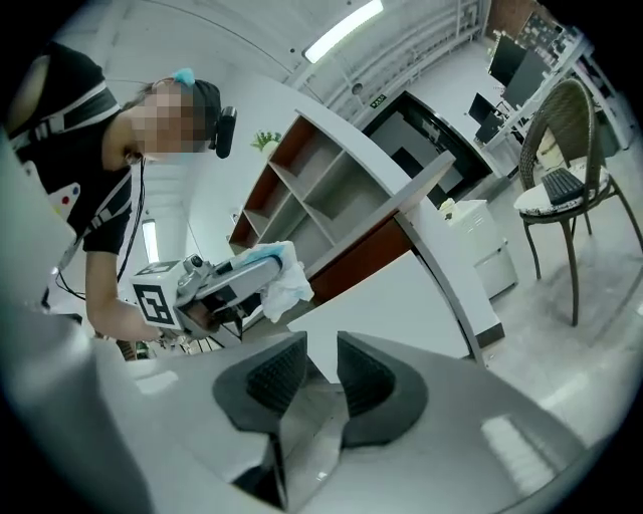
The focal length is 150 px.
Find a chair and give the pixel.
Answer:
(563, 152)

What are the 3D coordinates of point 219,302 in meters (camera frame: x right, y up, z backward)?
(-0.120, -0.057, -0.155)

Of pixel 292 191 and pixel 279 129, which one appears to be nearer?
pixel 292 191

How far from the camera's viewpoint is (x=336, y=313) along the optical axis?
175 mm

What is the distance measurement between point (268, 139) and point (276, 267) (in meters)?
0.747

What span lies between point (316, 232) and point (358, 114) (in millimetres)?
3225

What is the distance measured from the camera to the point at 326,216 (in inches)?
25.83

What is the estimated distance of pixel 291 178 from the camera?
66.4 cm

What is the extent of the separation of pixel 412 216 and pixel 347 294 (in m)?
0.486

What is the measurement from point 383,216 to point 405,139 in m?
4.423

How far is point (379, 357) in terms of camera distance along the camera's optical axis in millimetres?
67

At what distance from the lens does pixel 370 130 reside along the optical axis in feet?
9.281

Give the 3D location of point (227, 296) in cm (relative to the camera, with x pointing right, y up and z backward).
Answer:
(-10.3, -4.7, -14.8)

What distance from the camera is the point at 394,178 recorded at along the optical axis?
50.2 cm

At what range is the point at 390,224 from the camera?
19.1cm

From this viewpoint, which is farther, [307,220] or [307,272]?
[307,220]

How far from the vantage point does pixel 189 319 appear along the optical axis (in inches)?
5.22

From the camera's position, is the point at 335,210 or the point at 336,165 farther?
the point at 335,210
